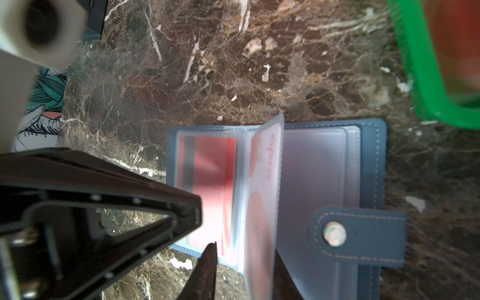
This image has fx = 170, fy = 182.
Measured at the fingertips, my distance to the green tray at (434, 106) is 9.9cm.
